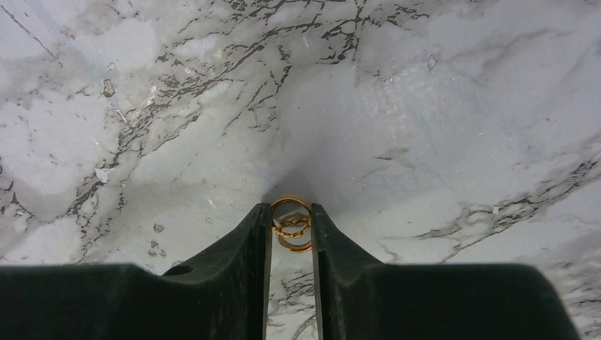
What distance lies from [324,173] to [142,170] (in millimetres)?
86

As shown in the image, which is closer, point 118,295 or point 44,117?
point 118,295

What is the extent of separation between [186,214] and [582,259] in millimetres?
208

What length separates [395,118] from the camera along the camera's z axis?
0.425 ft

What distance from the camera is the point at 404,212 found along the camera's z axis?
0.15m

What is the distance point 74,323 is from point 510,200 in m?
0.17

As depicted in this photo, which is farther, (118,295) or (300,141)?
(300,141)

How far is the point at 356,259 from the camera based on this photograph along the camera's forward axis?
0.08 meters

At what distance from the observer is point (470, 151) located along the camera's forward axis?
0.14 m

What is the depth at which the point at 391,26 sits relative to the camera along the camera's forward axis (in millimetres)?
114

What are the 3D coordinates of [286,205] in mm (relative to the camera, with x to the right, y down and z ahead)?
(-8, 16, 152)

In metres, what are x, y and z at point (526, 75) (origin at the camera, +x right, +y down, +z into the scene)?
(0.088, -0.038, 0.120)

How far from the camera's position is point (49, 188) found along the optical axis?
152 mm

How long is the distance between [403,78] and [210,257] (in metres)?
0.10

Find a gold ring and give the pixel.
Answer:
(291, 227)

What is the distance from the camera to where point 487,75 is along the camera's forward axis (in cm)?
12.0

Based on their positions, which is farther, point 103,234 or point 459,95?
point 103,234

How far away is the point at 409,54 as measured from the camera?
118 millimetres
